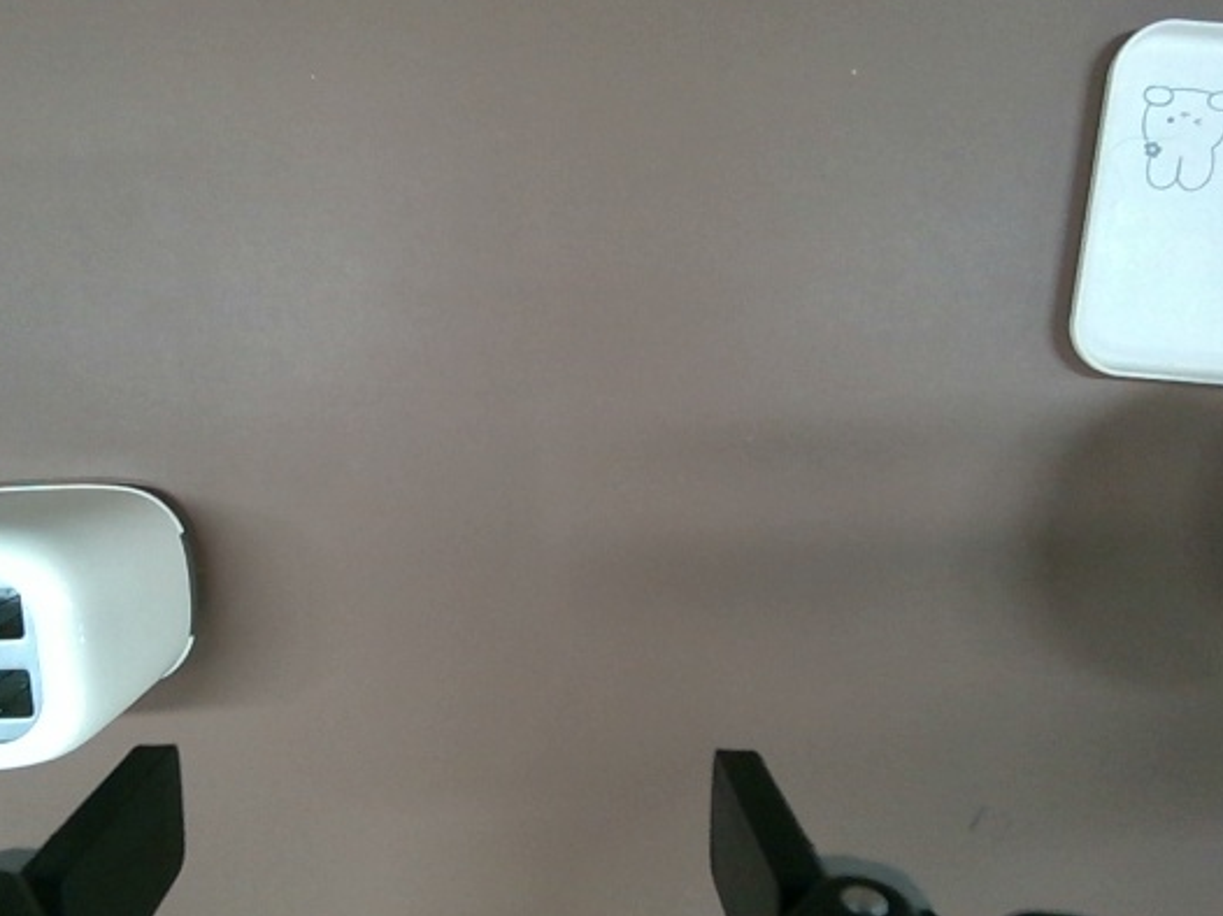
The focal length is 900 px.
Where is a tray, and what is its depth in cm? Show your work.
Pixel: (1161, 210)
Endpoints: (1153, 24), (1153, 380)
Apparent size = 380 - 24 = 356 px
Real size ≈ 22.4 cm
Depth = focal length · real size / apparent size = 900 · 22.4 / 356 = 56.6 cm
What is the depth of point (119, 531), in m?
0.522
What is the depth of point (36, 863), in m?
0.116
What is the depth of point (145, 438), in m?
0.597
